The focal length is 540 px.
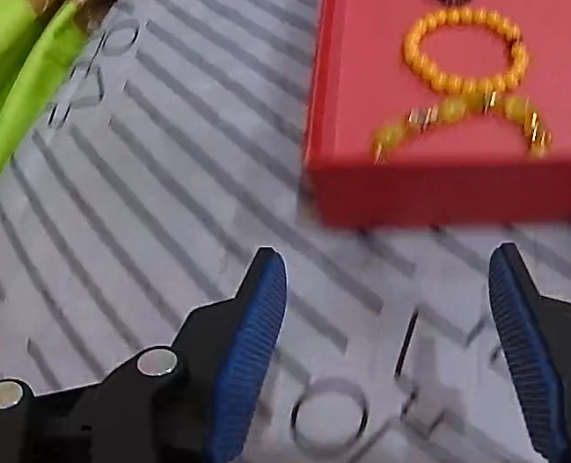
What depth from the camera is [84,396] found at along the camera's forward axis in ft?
0.28

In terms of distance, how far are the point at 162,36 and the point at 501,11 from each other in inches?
7.53

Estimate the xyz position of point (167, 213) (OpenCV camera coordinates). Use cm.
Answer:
(-5.0, -0.7, 22.8)

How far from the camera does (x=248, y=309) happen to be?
0.10 meters

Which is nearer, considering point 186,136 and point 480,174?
point 480,174

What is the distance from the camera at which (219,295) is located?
0.675ft

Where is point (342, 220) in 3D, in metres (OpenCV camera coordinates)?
(0.021, -0.004, 0.201)

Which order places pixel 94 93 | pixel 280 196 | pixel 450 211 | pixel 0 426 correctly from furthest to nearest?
pixel 94 93 → pixel 280 196 → pixel 450 211 → pixel 0 426

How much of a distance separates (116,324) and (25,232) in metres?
0.07

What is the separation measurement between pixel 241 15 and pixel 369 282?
17.5 centimetres

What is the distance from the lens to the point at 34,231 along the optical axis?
9.18 inches

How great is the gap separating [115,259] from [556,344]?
7.08 inches

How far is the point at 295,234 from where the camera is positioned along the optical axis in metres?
0.21

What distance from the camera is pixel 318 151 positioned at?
0.18 m

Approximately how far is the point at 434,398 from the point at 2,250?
7.66 inches

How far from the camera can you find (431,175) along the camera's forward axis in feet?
0.55

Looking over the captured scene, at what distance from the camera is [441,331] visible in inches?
7.25

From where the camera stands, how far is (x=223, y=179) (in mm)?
232

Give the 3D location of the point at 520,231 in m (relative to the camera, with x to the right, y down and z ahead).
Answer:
(0.090, 0.002, 0.195)

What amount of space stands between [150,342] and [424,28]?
196mm

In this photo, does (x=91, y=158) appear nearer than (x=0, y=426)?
No

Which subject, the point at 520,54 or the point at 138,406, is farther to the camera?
the point at 520,54

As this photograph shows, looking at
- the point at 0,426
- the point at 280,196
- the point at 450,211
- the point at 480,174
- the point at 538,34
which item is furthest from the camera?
the point at 538,34
